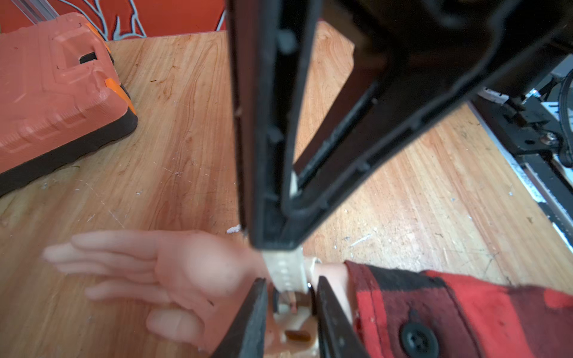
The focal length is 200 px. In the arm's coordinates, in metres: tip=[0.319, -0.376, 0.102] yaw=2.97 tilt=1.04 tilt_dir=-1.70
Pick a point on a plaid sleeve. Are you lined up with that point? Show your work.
Plaid sleeve: pixel (482, 318)
Going straight down, the gripper lands at: (298, 297)
Gap right in the picture ≈ 0.102 m
Gap up in the picture ≈ -0.014 m
Picture right, in the arm's axes = (cos(yaw), sin(yaw)) = (cos(2.97), sin(2.97)) = (-0.985, 0.171)
Picture up, in the arm's axes = (-sin(yaw), cos(yaw)) = (-0.171, -0.985)
Move = gap right * picture right + gap up * picture up = 0.102 * (-0.985, 0.171) + (-0.014) * (-0.171, -0.985) = (-0.098, 0.031) m
New position = tip + move = (0.319, -0.376) + (-0.098, 0.031) = (0.221, -0.345) m
Distance to move = sqrt((-0.098)^2 + 0.031^2) = 0.103 m
Lined up (within 0.02 m)? 0.103 >= 0.02, so no
